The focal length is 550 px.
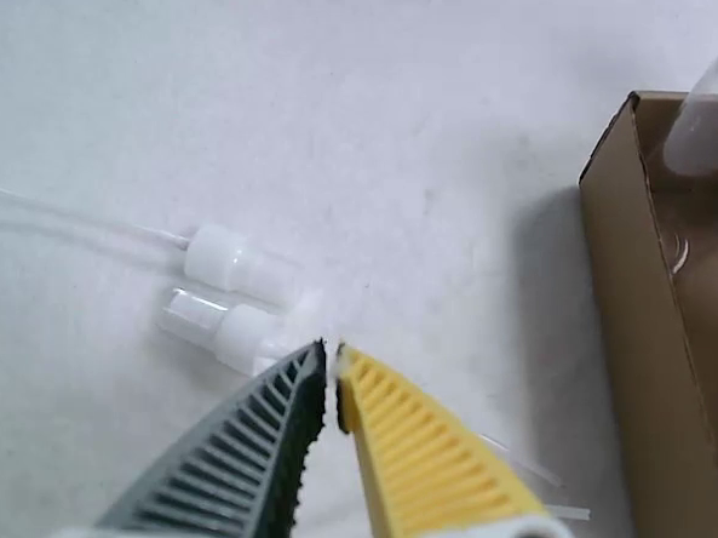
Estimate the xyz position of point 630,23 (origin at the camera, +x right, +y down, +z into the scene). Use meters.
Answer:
(0.169, -0.153, 0.344)

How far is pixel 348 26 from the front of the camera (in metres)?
0.352

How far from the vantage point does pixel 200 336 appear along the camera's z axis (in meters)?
0.239

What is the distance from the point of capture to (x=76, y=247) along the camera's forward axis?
274 mm

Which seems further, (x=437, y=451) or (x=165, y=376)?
(x=165, y=376)

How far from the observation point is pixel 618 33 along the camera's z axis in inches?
13.42

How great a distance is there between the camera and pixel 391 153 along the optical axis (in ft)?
0.984

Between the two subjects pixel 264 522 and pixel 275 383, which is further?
pixel 275 383

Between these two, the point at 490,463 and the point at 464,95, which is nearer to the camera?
the point at 490,463

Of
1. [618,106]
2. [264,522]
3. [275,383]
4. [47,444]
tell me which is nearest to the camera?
[264,522]

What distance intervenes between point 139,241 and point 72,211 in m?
0.043

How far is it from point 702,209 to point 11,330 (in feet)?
1.086

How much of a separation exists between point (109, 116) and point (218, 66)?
71 mm

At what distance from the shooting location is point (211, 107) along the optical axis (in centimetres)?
32.0

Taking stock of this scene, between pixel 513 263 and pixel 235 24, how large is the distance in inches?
9.25

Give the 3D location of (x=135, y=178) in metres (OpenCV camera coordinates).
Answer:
(-0.119, -0.048, 0.295)

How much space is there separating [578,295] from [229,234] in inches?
6.60

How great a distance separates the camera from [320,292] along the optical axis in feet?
0.845

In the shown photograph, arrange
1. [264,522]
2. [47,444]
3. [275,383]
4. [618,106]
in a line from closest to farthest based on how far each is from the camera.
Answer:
[264,522], [275,383], [47,444], [618,106]

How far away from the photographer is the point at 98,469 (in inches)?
8.70

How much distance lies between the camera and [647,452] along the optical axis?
0.205m

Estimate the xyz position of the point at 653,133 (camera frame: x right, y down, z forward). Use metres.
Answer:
(0.133, -0.061, 0.248)

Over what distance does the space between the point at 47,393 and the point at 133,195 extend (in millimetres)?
107
